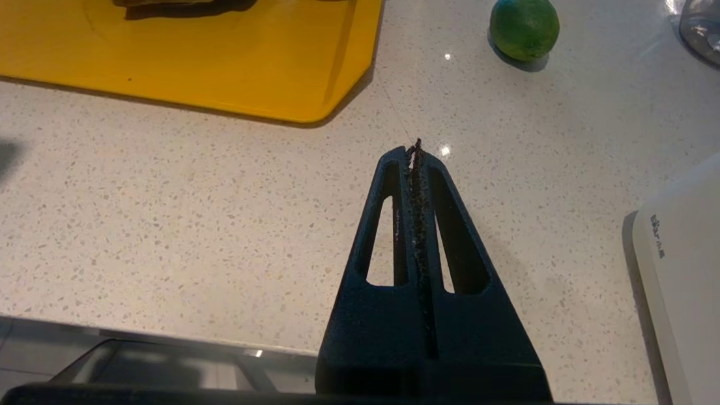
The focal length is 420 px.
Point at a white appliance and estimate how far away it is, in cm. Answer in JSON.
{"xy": [709, 224], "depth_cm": 26.6}
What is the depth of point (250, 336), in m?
0.287
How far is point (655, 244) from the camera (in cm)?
30.5
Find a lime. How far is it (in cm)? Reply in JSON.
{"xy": [524, 27], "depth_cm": 41.2}
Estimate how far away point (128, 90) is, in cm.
37.7
